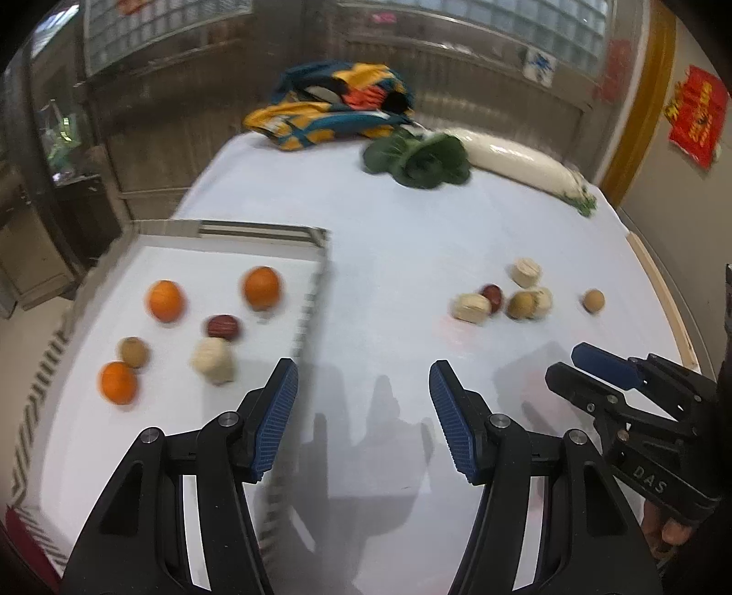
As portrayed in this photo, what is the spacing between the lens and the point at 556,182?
393mm

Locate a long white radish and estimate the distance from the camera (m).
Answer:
(522,160), 0.386 m

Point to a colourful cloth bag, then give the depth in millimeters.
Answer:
(333, 105), 399 millimeters

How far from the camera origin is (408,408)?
0.175 m

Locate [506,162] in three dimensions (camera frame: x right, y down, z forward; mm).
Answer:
(246, -234, 397)

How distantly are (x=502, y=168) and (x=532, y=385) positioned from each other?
383 mm

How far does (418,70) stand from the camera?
45.7 cm

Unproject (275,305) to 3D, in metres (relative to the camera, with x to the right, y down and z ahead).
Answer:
(-0.068, 0.005, 0.214)

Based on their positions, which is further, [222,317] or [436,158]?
[436,158]

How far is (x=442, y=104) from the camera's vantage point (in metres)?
0.515

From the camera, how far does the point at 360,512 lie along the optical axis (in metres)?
0.130

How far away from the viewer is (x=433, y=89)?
0.488 metres

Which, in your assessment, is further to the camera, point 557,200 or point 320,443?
point 557,200

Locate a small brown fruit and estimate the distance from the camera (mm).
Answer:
[134, 351], 153 mm

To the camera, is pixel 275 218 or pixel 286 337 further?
pixel 275 218

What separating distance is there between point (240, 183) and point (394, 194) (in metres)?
0.209

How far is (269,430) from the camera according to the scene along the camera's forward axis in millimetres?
79

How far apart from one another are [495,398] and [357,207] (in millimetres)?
244

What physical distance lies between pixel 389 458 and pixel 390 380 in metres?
0.054

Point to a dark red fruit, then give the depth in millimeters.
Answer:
(223, 326), 180 millimeters

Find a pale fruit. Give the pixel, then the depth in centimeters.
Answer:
[214,359], 16.0 centimeters

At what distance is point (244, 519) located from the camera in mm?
43
